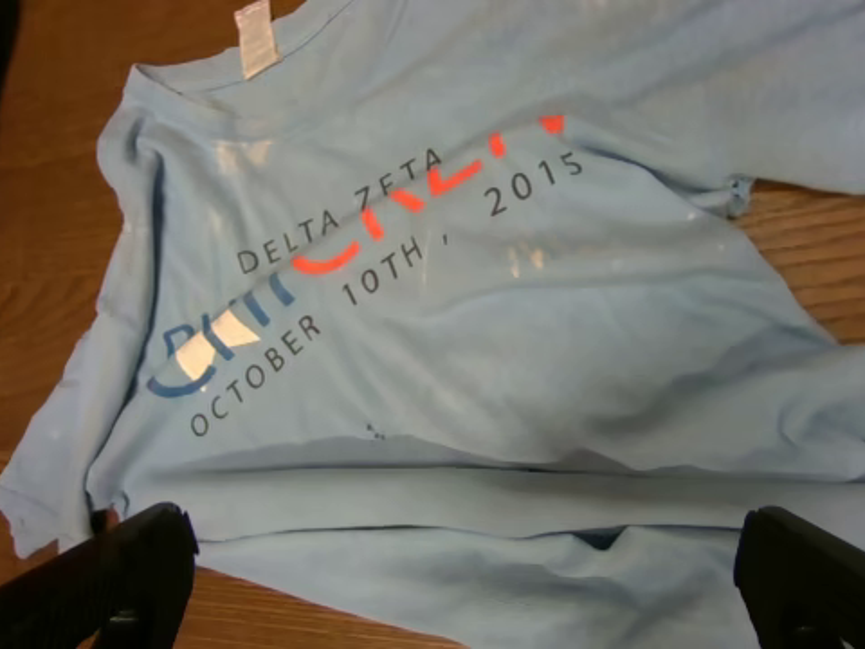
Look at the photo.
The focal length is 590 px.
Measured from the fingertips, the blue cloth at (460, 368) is 24.2 cm away.
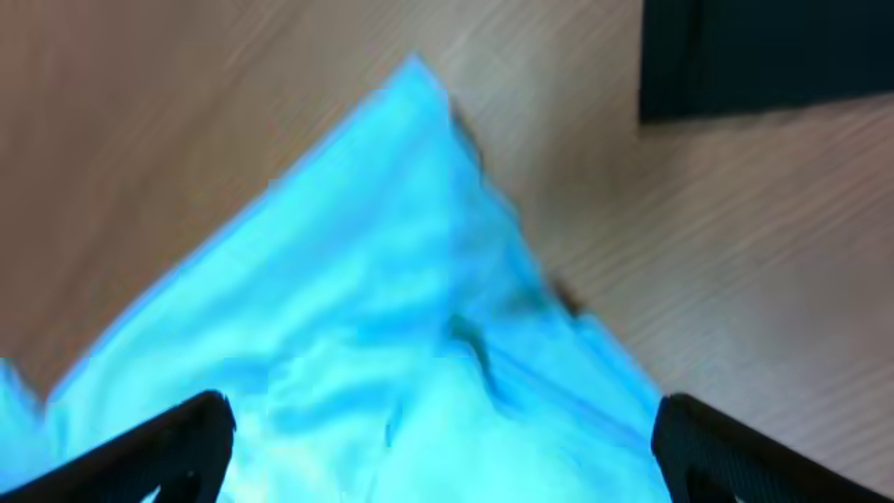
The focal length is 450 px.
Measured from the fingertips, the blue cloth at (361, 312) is 22.1 cm away.
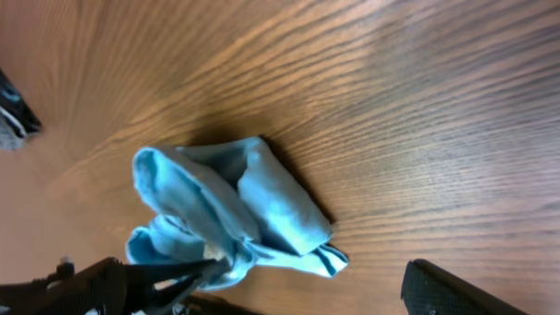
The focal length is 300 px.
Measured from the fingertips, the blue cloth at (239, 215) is 13.5 cm away.
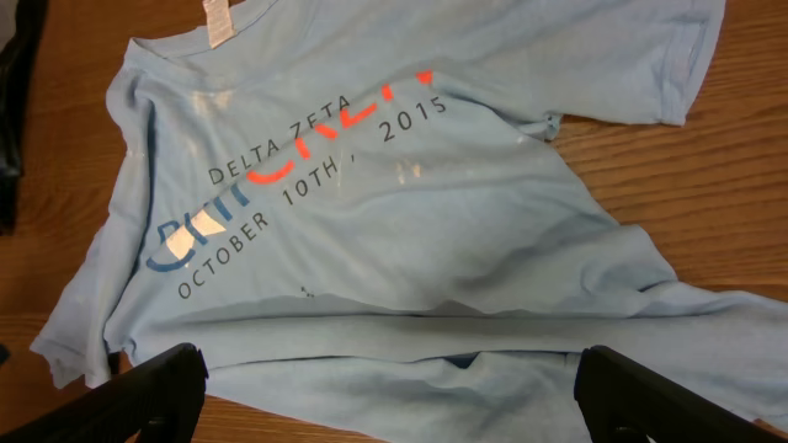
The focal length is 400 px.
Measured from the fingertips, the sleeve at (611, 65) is 29.6 cm away.
